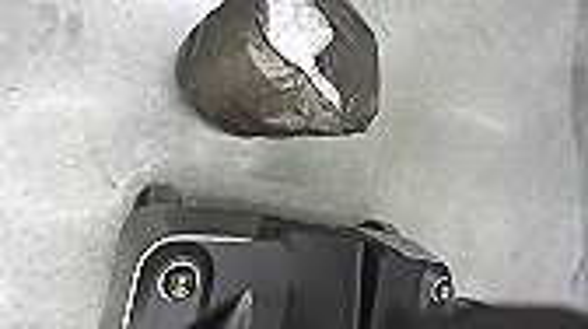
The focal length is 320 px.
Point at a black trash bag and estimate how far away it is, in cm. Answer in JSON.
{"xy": [253, 92], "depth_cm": 49.0}
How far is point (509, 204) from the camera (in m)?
1.34
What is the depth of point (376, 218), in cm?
99.0
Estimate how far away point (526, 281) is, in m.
1.48
